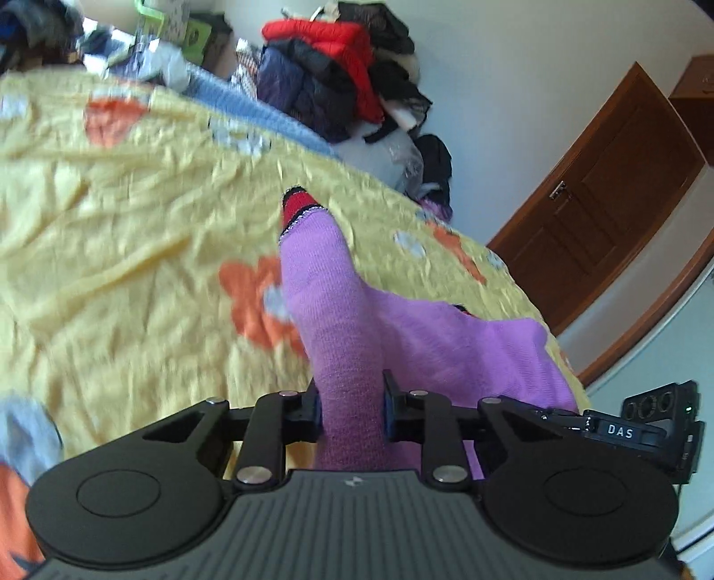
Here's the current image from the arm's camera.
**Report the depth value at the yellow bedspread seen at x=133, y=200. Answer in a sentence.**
From the viewpoint of this photo, the yellow bedspread seen at x=133, y=200 is 8.4 in away.

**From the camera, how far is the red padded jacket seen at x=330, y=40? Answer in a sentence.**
The distance from the camera to the red padded jacket seen at x=330, y=40 is 41.8 in.

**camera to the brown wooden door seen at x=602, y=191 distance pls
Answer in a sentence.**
The brown wooden door seen at x=602, y=191 appears at a camera distance of 63.5 in.

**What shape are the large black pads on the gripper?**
The large black pads are round.

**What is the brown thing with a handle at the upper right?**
It is a wooden door.

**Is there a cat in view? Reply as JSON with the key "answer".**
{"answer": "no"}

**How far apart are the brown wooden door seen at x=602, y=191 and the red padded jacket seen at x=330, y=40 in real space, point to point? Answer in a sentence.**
Between the brown wooden door seen at x=602, y=191 and the red padded jacket seen at x=330, y=40, the distance is 71.0 in.

